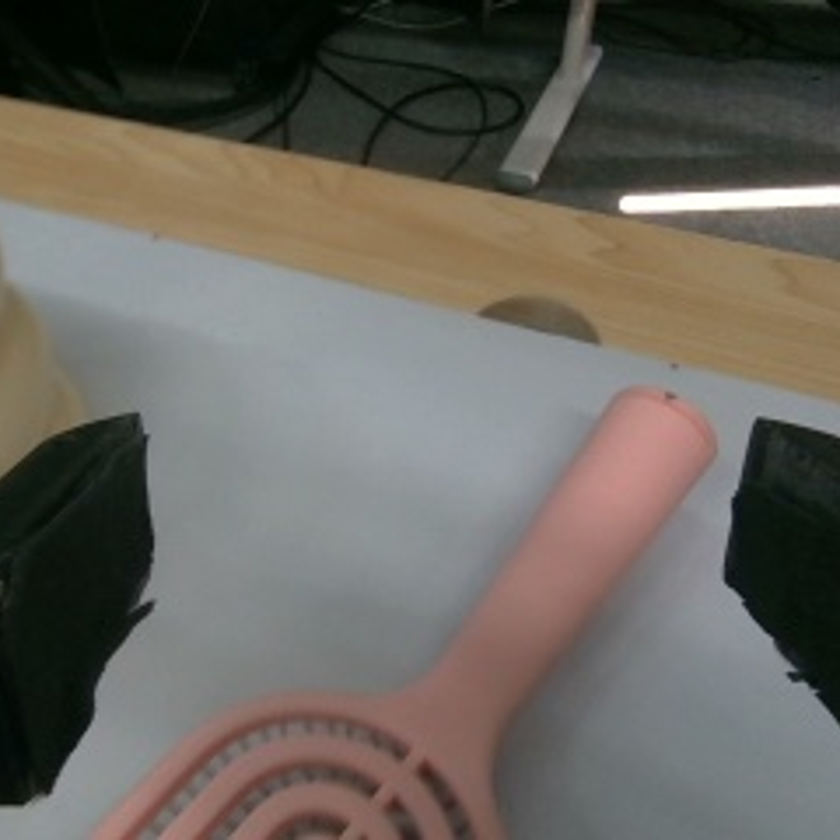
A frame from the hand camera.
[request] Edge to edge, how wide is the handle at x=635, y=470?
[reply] Roughly 2.2 cm.
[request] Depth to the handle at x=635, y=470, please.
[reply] 18.7 cm from the camera.
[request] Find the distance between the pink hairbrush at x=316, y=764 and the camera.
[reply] Roughly 15.2 cm from the viewpoint.
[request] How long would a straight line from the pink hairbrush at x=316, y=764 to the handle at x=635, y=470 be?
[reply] That's roughly 10.1 cm.
